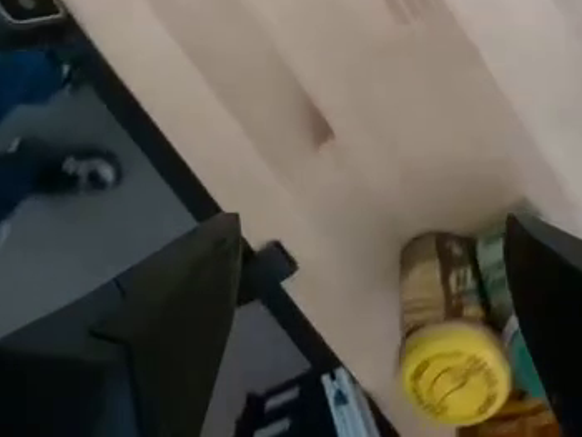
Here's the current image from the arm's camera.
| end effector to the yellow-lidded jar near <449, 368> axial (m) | 0.091 |
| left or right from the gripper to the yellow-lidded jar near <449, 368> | right |
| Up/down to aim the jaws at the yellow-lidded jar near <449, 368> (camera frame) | down |
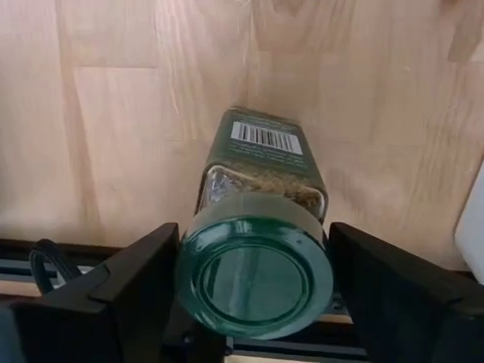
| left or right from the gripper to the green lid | left |
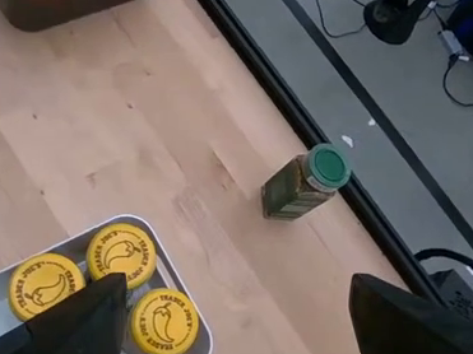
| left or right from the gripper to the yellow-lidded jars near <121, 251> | left |
